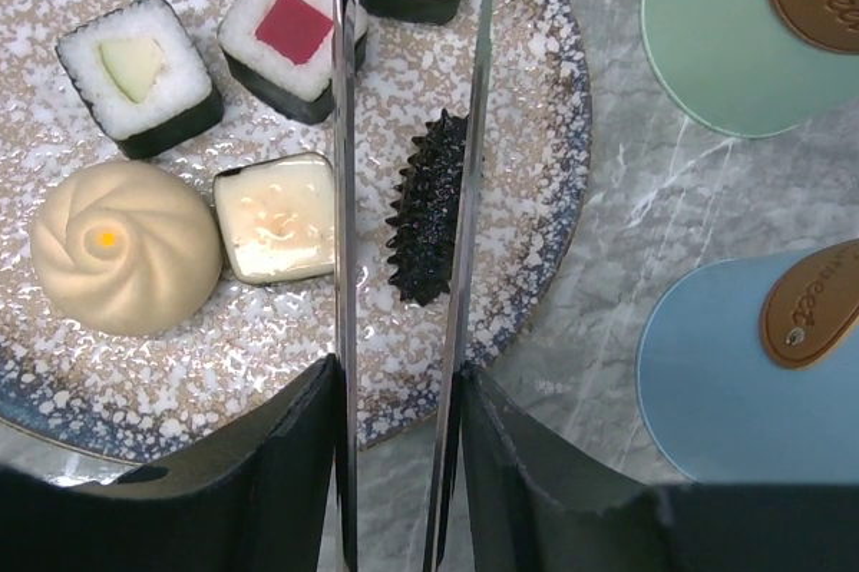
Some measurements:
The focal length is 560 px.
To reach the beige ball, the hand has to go left.
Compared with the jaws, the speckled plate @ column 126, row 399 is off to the left.
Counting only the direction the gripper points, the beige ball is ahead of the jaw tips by 1.7 in.
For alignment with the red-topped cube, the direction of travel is left.
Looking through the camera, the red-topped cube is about 7.6 in away.
